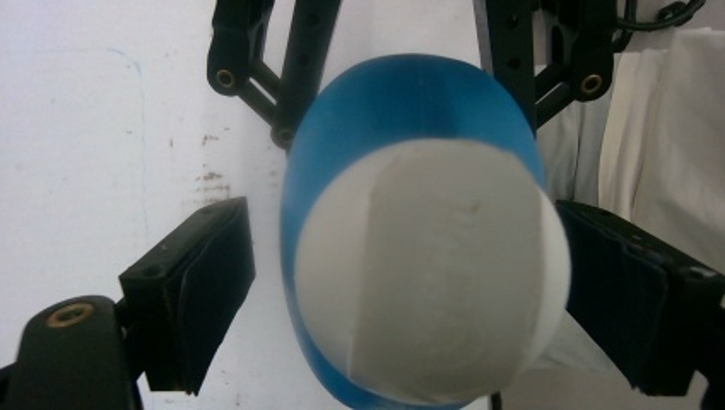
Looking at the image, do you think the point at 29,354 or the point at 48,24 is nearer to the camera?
the point at 29,354

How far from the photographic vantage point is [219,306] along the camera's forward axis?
0.332ft

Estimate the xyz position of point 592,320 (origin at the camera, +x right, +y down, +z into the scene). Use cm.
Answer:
(6.3, 3.1, 10.1)

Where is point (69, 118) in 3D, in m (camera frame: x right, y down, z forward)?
(-0.264, -0.078, 0.331)

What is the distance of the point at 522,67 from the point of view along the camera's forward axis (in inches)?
3.10

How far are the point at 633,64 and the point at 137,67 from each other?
52.6cm

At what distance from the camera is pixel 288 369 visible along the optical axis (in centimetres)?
32.7

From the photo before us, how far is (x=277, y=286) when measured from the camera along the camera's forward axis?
1.074 feet

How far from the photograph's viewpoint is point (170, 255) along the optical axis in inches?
3.44

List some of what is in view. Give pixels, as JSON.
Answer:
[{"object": "cap", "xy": [428, 274]}]

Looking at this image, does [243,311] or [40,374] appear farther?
[243,311]

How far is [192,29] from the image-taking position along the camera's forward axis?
32.8 cm

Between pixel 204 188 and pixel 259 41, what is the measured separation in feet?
0.883

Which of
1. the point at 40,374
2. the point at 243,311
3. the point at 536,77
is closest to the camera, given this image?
the point at 40,374

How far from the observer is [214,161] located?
1.078 ft

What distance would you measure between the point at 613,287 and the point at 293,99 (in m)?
0.091

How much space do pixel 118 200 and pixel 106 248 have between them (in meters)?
0.044

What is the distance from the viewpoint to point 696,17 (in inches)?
34.65
